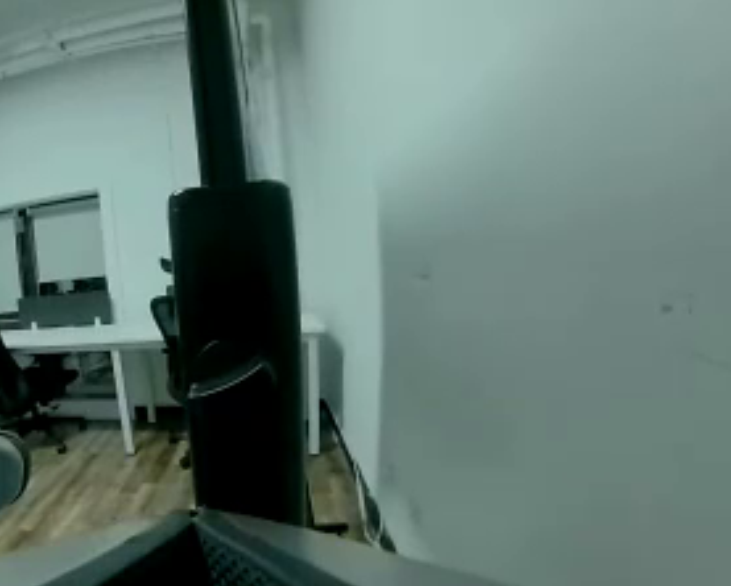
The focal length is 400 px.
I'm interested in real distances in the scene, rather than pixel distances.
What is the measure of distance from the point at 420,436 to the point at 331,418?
1.45 metres

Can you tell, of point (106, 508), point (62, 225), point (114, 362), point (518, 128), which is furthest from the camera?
point (62, 225)

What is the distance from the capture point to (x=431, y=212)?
1113mm

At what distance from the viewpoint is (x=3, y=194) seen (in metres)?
2.21

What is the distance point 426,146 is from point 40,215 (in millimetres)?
2951

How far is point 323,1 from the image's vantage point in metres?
1.87

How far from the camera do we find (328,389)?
8.712ft

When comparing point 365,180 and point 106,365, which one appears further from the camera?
point 106,365

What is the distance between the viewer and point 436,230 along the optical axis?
1095 millimetres

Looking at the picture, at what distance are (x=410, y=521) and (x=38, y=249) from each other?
3.14m

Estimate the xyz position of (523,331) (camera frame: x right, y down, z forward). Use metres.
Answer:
(0.279, 0.064, 0.742)

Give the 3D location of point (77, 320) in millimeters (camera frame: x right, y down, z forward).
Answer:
(-2034, 194, 2346)

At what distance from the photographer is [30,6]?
6.895ft

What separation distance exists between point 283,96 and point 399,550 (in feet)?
9.29

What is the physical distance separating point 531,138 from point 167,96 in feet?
9.11

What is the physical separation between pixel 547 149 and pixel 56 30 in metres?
3.19

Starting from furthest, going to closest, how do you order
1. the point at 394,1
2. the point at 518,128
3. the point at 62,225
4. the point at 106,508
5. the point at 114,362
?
the point at 62,225
the point at 114,362
the point at 106,508
the point at 394,1
the point at 518,128

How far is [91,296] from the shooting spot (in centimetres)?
236.6

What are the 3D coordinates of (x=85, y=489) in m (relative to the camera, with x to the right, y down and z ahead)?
(-1.346, 1.047, 1.546)

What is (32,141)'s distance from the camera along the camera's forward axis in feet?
7.40

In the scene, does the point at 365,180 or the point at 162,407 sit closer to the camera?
the point at 365,180

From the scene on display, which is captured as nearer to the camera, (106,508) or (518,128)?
(518,128)

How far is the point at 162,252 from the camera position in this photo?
256.2cm
